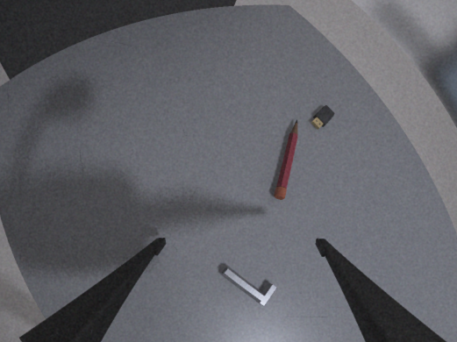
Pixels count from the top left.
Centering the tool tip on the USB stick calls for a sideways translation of 9.8 centimeters to the right.
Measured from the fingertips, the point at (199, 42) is 25.1 centimeters away.
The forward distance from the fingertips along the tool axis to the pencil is 7.7 centimeters.
